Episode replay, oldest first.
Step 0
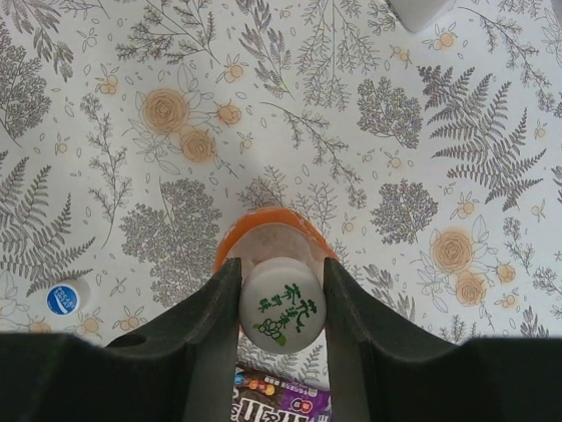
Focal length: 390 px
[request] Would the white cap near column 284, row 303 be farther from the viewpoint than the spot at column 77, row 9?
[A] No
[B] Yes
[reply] A
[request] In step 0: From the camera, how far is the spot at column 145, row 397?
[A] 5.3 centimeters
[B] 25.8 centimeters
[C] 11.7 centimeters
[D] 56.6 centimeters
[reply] A
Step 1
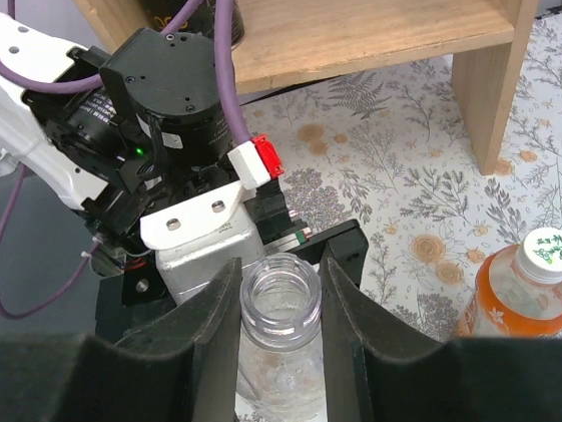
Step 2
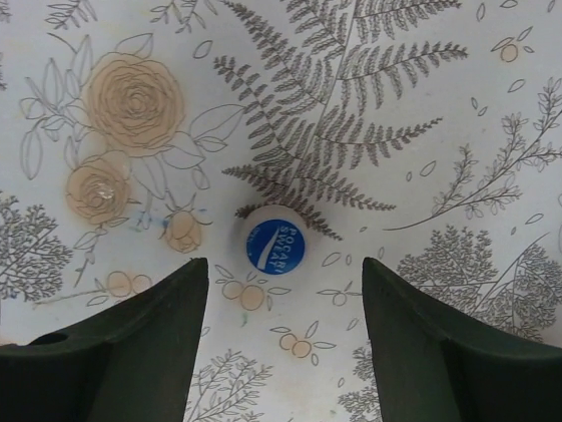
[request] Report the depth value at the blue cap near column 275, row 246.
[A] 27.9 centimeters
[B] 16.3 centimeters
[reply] B
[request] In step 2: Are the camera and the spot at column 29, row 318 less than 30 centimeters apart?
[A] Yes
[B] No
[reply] A
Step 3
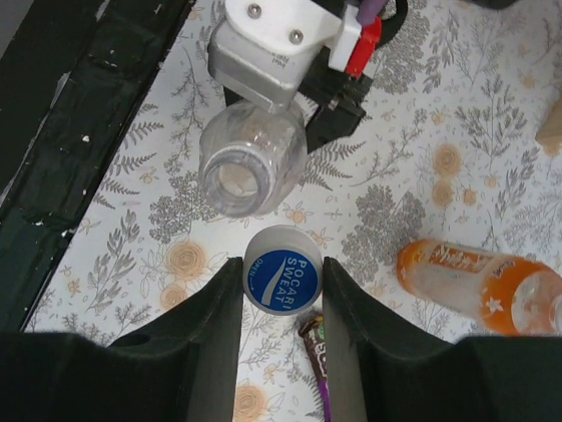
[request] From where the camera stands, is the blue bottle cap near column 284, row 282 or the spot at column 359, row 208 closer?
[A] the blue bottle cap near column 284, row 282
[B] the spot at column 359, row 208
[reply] A
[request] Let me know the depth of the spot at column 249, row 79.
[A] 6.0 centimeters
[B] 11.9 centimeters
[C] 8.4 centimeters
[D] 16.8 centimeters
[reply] D
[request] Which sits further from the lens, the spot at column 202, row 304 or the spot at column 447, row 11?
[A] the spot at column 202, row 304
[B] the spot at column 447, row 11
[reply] B
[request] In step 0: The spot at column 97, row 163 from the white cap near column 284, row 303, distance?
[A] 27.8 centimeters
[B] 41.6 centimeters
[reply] A
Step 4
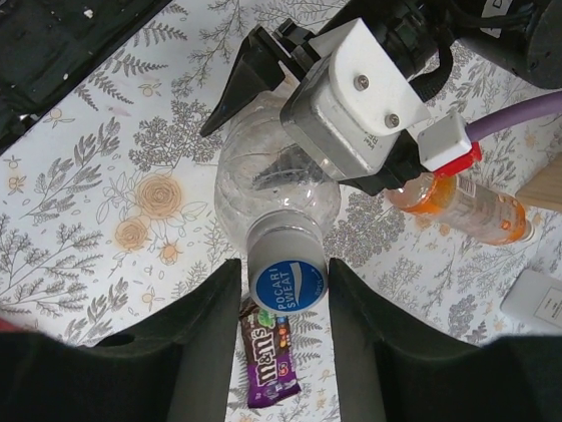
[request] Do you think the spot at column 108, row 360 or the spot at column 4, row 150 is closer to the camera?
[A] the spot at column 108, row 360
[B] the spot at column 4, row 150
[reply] A
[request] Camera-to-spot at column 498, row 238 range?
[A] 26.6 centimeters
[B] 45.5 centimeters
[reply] B
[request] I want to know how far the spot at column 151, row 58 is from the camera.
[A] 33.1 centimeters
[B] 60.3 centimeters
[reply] A
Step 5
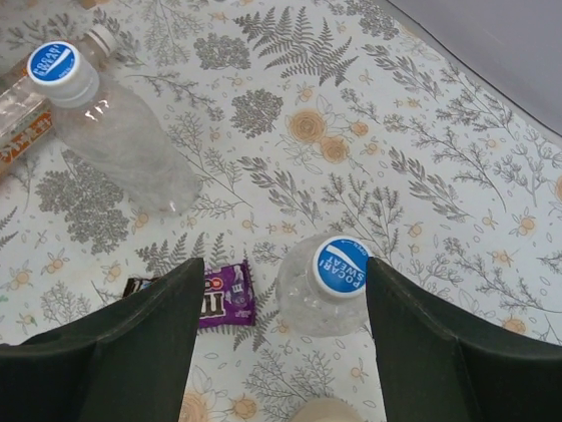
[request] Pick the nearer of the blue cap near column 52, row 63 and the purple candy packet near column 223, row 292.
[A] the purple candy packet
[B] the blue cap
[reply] B
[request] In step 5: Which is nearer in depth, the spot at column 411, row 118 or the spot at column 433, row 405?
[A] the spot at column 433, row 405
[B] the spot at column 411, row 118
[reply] A
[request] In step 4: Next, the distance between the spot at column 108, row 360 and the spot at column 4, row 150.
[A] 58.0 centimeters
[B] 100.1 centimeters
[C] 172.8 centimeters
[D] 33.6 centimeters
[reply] D
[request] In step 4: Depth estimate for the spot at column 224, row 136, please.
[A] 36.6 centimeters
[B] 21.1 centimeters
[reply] A
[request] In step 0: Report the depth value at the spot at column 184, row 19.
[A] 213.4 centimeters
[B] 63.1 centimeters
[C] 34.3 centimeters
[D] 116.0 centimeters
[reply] C
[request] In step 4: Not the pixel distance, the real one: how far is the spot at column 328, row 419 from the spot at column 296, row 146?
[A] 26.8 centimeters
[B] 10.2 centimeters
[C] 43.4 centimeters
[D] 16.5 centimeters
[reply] C
